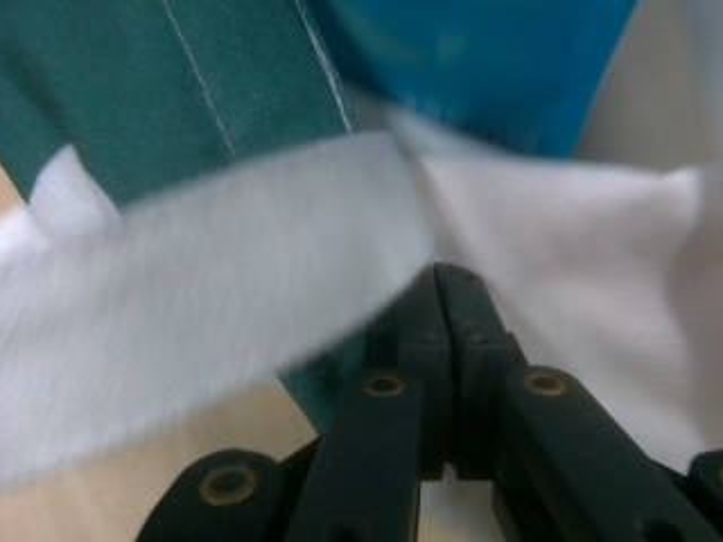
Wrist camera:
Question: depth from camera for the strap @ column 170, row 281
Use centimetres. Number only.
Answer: 10.0

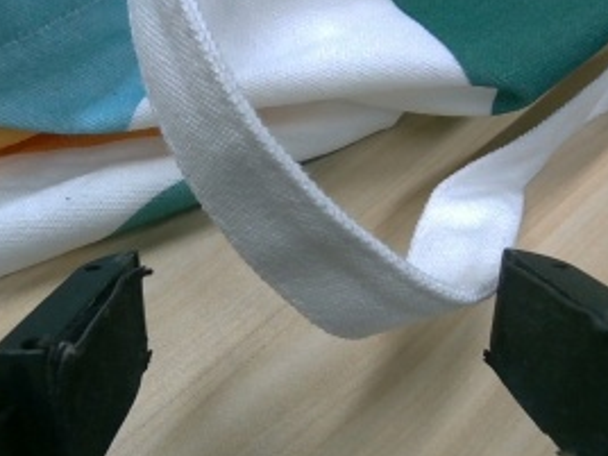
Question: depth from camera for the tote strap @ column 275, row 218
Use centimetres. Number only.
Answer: 7.2

